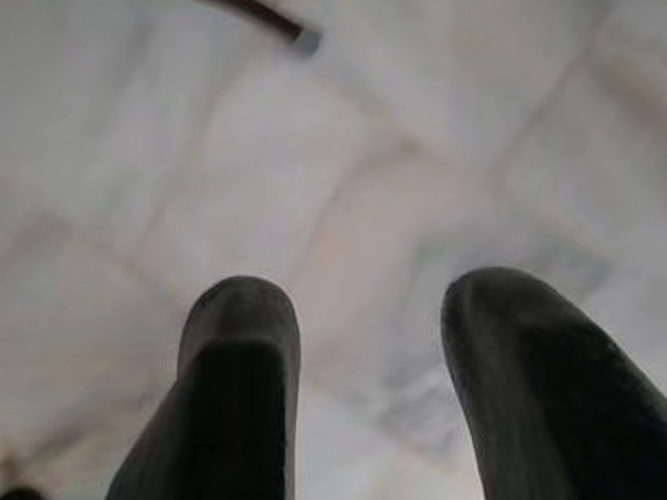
depth from camera for the surface at x=7, y=290 -> ~658 millimeters
What depth does the camera see the surface at x=472, y=169 at? -> ~693 millimeters
Checking: how far is the surface at x=305, y=161 from my camera right now? -> ~689 millimeters
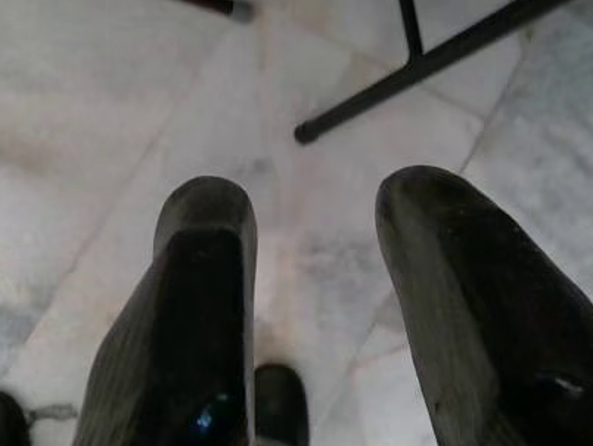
depth from camera for the surface at x=50, y=18 -> ~686 millimeters
What depth does the camera see the surface at x=316, y=152 at? -> ~681 millimeters
Checking: how far is the surface at x=590, y=208 from my camera right now? -> ~693 millimeters
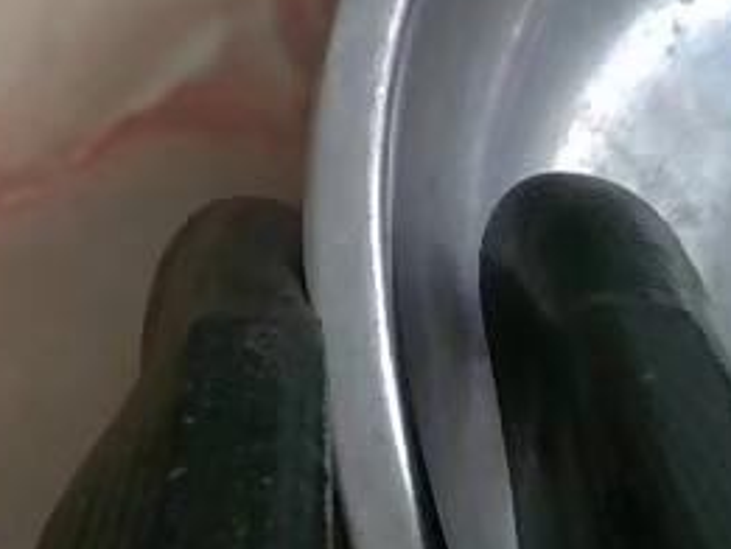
depth from camera for the surface at x=222, y=278 -> ~91 millimeters
What depth does the camera see the surface at x=130, y=149 at? -> ~124 millimeters
Checking: how far is the surface at x=348, y=452 from my camera right now? -> ~81 millimeters
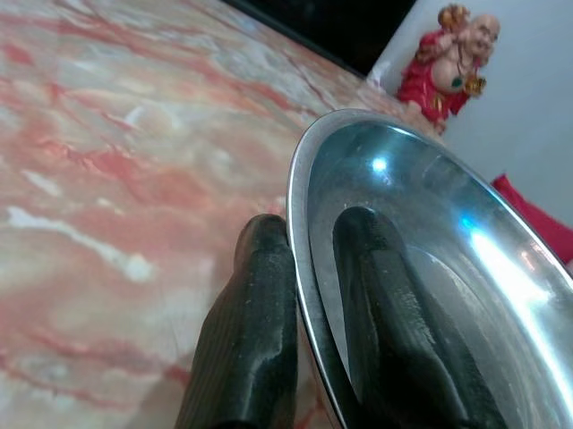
depth from camera for the surface at x=124, y=398 -> ~141 millimeters
What depth does the camera see the surface at x=100, y=64 at? -> ~310 millimeters
Checking: how far is the surface at x=431, y=53 from my camera right now? -> ~1253 millimeters
